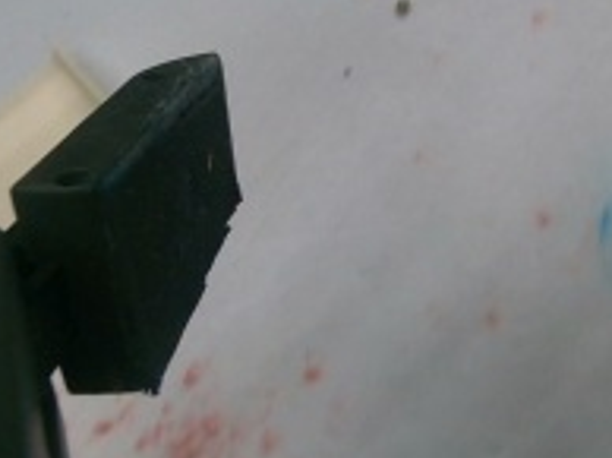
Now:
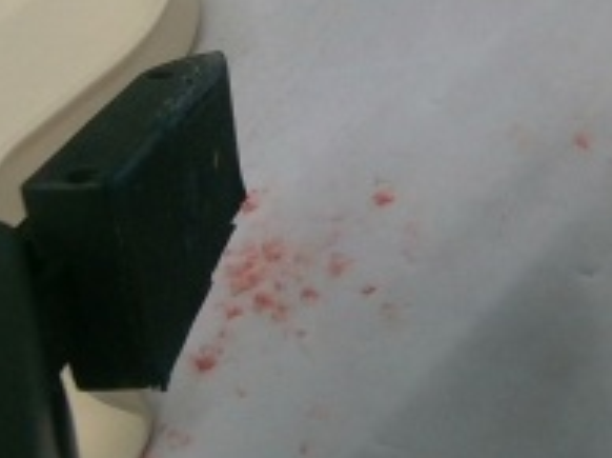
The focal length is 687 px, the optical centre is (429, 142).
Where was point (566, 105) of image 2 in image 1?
[480, 282]
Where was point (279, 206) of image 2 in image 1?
[218, 381]
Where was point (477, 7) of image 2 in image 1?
[405, 180]
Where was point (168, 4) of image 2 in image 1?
hidden
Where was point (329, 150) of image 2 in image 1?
[267, 322]
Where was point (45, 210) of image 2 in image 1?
on the gripper
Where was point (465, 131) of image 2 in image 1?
[389, 306]
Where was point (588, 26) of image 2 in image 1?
[503, 202]
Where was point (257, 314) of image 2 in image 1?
out of view
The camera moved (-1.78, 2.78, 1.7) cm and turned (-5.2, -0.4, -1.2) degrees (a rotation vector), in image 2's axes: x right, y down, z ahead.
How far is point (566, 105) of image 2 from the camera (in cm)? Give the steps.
Match in image 1: (480, 282)
Lens distortion: small
With the camera's turn undone = (480, 282) rotated by (5.2, 0.4, 1.2) degrees = (482, 219)
Parallax in y = 219 − 105 = 114 px
Pixels from centre = 219 − 142 = 77 px
Depth = (focal length × move down − pixels from centre × move ahead) ÷ parallax = (687 × 2.78 − 77 × 1.7) ÷ 114 = (1909.86 − 130.9) ÷ 114 = 1778.96 ÷ 114 = 15.6 cm
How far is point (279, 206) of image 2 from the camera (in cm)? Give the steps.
Match in image 1: (218, 381)
Lens distortion: small
With the camera's turn undone = (218, 381) rotated by (5.2, 0.4, 1.2) degrees = (225, 308)
Parallax in y = 308 − 206 = 102 px
Pixels from centre = 308 − 142 = 166 px
Depth = (focal length × move down − pixels from centre × move ahead) ÷ parallax = (687 × 2.78 − 166 × 1.7) ÷ 102 = (1909.86 − 282.2) ÷ 102 = 1627.66 ÷ 102 = 16.0 cm
